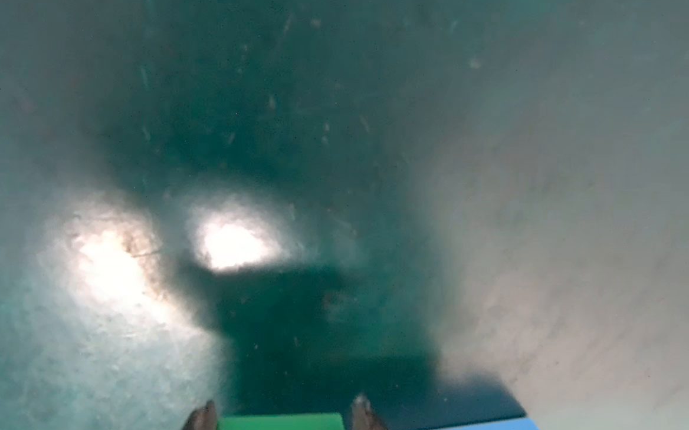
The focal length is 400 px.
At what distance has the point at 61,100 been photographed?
0.07 m

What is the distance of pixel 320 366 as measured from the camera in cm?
12.4

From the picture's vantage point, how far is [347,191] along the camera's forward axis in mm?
99

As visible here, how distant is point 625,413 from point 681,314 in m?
0.05

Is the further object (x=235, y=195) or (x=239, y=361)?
(x=239, y=361)

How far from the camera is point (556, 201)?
0.12 m

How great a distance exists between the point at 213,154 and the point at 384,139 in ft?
0.13

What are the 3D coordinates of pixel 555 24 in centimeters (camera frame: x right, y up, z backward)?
(4.7, 4.0, -9.7)

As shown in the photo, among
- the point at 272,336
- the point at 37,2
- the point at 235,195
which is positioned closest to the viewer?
the point at 37,2

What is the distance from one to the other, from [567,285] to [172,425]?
0.13 meters

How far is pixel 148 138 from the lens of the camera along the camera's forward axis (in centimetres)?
7.8

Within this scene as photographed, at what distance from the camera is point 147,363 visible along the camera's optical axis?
0.336 ft

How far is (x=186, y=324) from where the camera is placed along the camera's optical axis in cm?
10.1

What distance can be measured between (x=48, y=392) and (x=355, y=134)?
0.10 meters

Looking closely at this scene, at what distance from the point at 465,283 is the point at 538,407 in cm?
8.1

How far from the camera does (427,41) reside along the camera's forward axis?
0.09m

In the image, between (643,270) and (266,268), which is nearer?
(266,268)

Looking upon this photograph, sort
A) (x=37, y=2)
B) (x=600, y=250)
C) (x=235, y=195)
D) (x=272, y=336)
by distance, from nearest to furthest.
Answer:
(x=37, y=2) < (x=235, y=195) < (x=272, y=336) < (x=600, y=250)

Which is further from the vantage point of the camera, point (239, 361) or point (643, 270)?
point (643, 270)

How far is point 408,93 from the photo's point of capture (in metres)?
0.09

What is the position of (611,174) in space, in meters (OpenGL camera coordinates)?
(0.074, 0.011, -0.124)

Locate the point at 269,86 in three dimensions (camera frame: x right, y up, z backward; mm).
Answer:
(-16, 25, -81)

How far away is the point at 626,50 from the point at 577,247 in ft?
0.18
